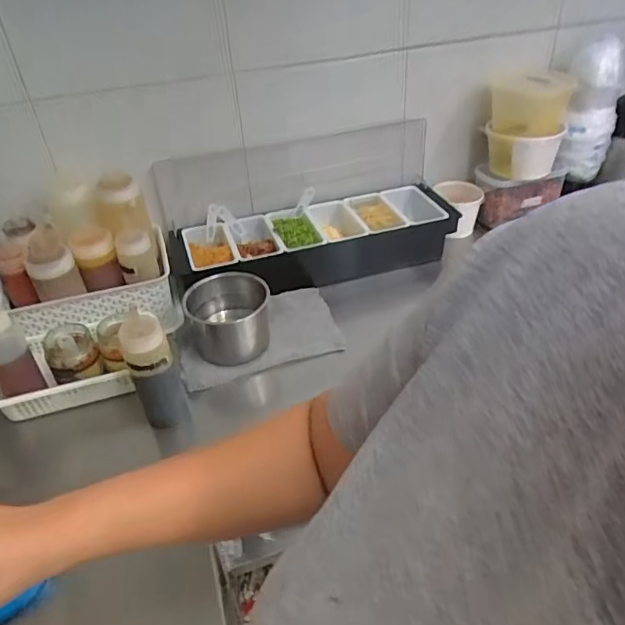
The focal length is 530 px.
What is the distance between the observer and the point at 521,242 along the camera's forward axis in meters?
0.244

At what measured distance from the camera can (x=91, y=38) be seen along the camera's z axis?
72.7 cm

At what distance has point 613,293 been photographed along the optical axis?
0.675 feet

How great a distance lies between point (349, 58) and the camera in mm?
904

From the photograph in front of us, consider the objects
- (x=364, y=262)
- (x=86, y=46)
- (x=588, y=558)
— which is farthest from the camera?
(x=364, y=262)

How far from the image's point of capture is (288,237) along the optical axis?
89.3 cm

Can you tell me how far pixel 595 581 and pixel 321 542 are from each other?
12.2cm

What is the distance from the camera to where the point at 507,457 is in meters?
0.200

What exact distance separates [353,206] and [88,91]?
0.499 metres

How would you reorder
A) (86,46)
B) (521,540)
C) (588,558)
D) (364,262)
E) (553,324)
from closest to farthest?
1. (588,558)
2. (521,540)
3. (553,324)
4. (86,46)
5. (364,262)

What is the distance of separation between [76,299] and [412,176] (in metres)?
0.633

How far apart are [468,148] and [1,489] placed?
0.978 m

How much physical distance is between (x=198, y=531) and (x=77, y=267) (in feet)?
1.652

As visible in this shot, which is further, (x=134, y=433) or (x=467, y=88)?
(x=467, y=88)

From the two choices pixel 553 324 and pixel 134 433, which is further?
pixel 134 433

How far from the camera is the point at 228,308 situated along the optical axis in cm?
82.8

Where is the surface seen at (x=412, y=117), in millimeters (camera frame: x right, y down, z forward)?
(179, -350, 950)

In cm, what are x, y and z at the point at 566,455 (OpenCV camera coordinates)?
(8.8, 4.9, 18.3)

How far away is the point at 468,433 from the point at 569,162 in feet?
2.999

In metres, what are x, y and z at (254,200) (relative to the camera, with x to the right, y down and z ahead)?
(-0.109, -0.210, 0.993)

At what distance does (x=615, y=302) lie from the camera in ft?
0.666

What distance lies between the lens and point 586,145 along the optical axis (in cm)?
96.0

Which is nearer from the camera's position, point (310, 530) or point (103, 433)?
point (310, 530)
